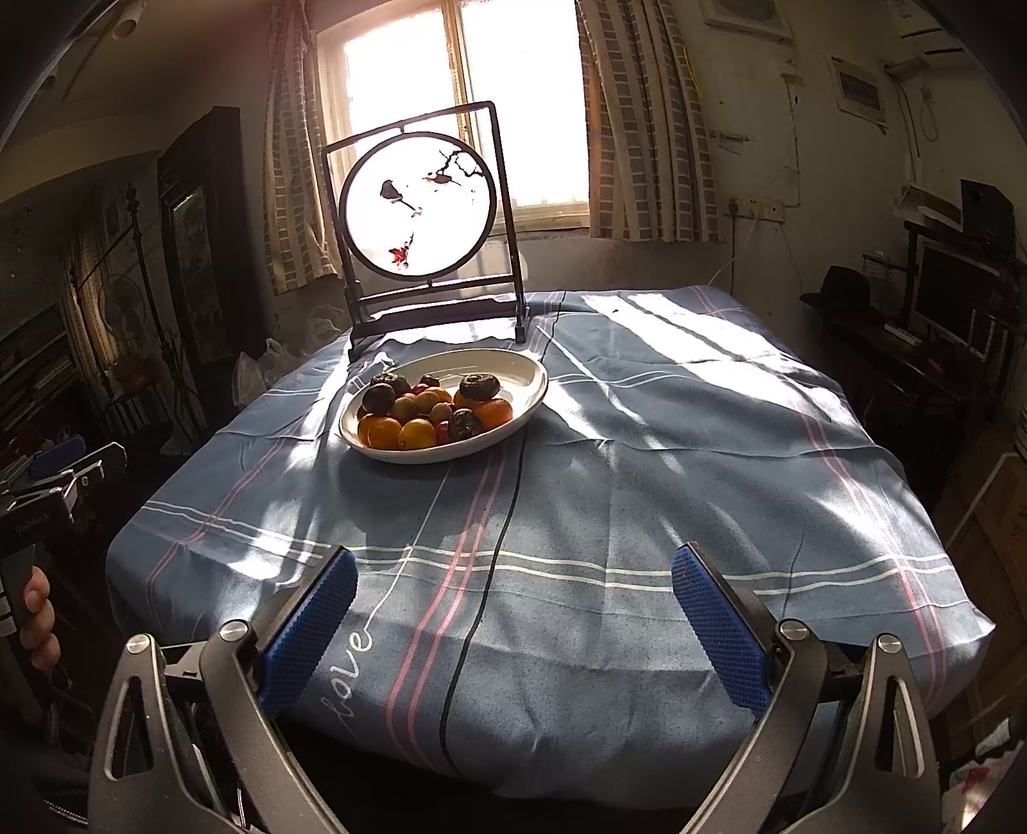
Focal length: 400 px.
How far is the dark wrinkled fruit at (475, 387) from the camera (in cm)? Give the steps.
Physical span ≈ 4.3 cm
Endpoints: (459, 387), (500, 387)
Span in pixels = 500 - 459 = 41 px
Distance from the camera = focal length * physical span / span in pixels = 400 * 4.3 / 41 = 42.0 cm
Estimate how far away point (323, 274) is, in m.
1.24
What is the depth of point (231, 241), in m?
1.30
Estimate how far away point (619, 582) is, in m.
0.24
